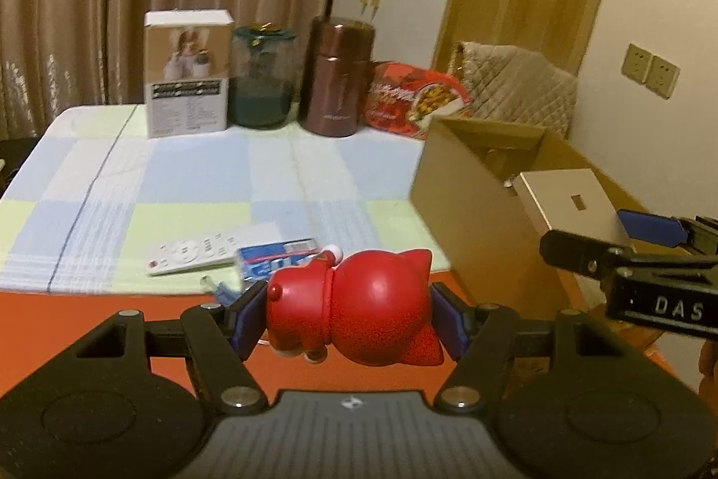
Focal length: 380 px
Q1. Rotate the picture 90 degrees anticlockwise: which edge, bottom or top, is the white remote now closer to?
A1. Bottom.

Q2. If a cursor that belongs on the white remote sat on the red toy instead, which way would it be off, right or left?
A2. Right.

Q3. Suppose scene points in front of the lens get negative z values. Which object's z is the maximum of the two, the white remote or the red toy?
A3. The red toy.

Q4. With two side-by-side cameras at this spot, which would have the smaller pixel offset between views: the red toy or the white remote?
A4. The white remote.

